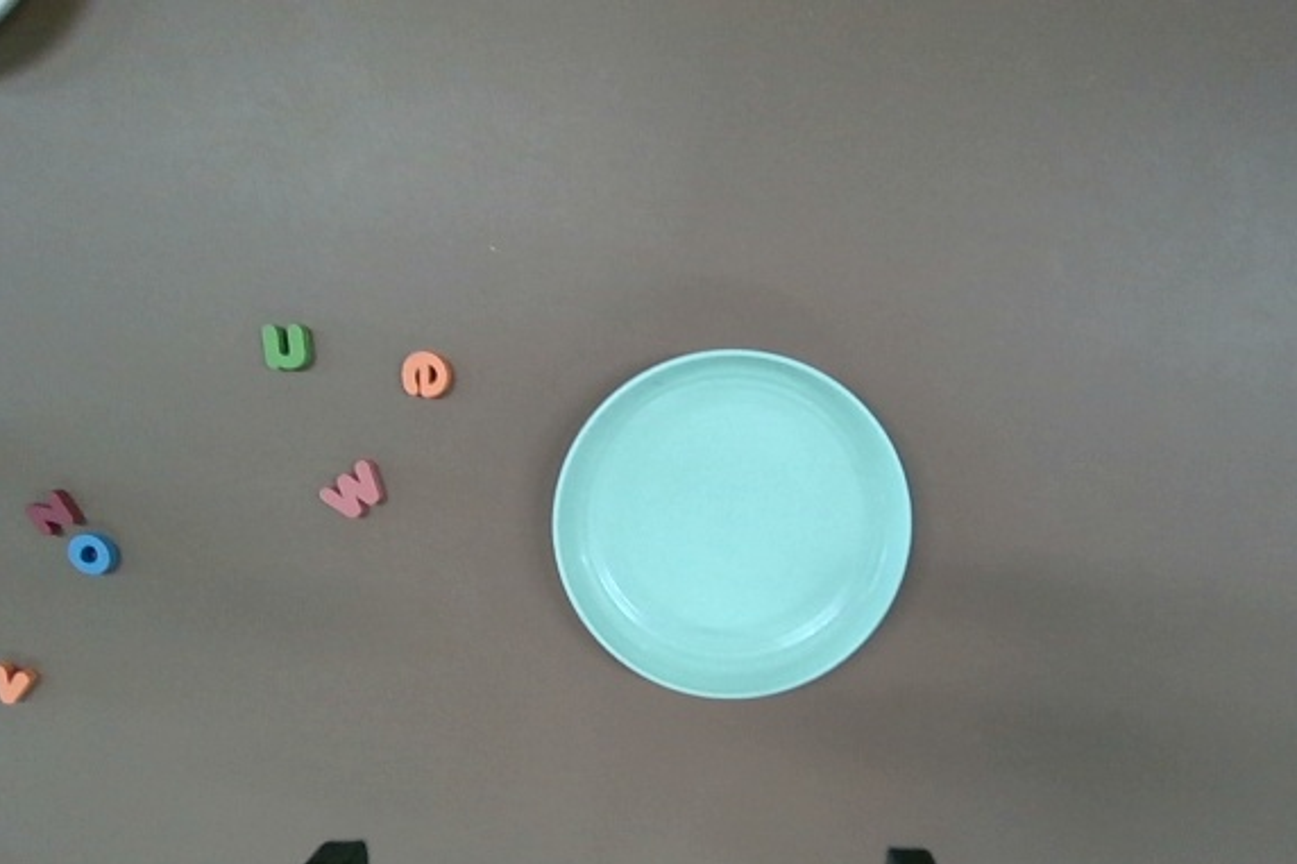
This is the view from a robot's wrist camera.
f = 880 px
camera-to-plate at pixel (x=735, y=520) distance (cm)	50.7
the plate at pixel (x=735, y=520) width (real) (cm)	19.8
